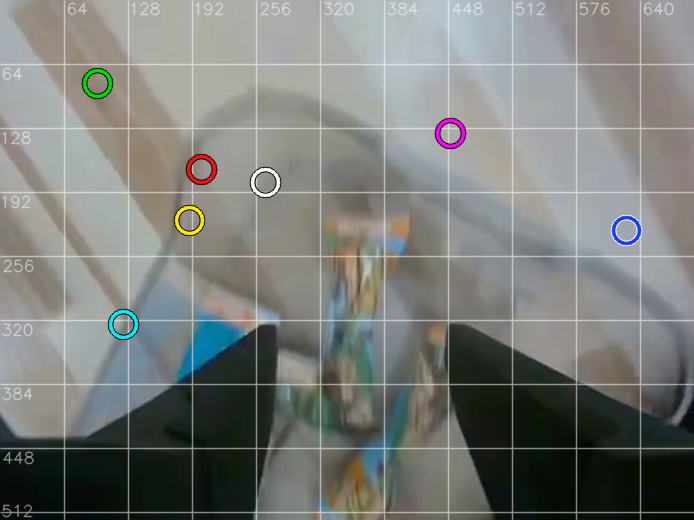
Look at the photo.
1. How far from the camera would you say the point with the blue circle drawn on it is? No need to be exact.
25 centimeters
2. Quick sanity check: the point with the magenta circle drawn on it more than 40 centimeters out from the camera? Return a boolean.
False
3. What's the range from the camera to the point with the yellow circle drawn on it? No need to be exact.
24 centimeters
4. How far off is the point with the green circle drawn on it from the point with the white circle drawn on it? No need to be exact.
10 centimeters
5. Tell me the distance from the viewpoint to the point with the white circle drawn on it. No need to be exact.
24 centimeters
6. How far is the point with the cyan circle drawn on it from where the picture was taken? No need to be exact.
25 centimeters
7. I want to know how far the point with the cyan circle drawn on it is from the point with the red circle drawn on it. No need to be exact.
10 centimeters
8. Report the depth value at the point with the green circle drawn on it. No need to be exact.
23 centimeters
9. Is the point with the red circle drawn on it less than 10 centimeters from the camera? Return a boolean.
False
